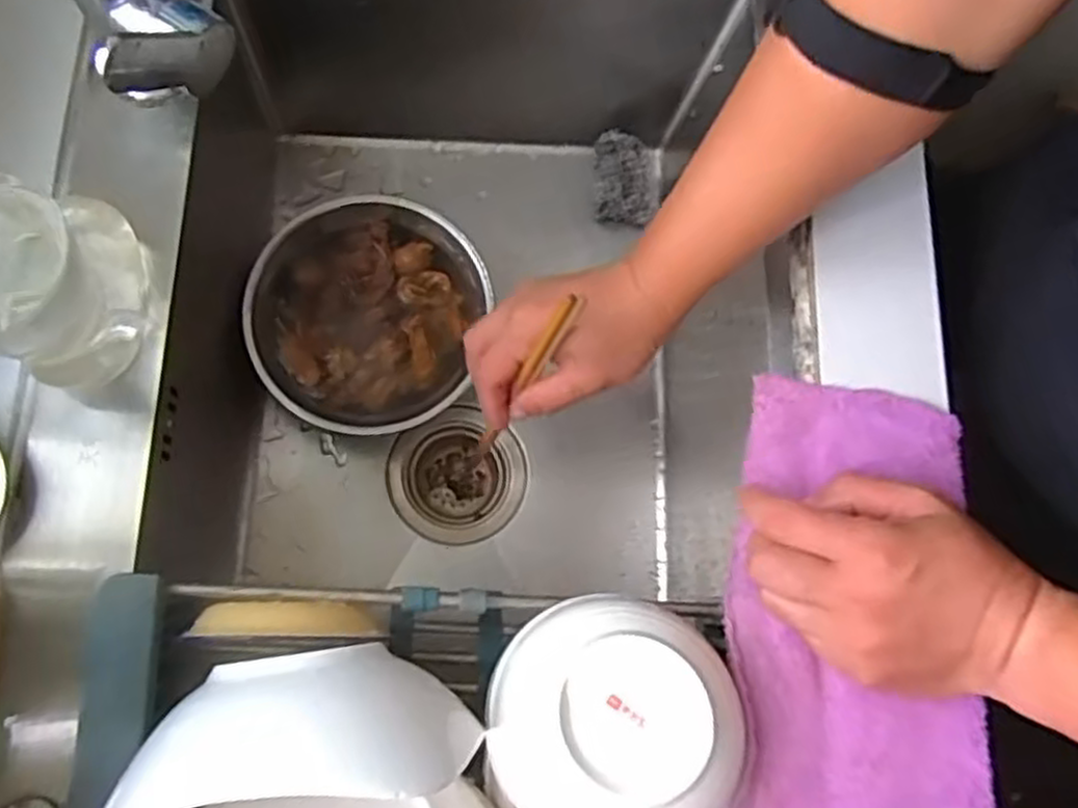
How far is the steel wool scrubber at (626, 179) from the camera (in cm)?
67.1
